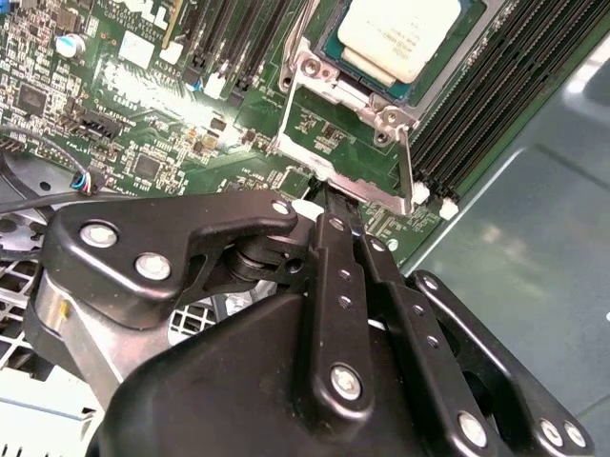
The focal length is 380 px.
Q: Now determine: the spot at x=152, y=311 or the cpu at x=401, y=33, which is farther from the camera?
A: the cpu at x=401, y=33
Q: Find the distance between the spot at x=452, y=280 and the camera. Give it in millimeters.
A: about 205 millimeters
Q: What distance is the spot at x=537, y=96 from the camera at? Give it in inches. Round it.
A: about 7 inches
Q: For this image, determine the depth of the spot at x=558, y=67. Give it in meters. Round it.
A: about 0.18 meters
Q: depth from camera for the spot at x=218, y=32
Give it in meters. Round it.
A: about 0.16 meters
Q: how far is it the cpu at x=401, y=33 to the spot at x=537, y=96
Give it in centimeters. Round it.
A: about 8 centimeters
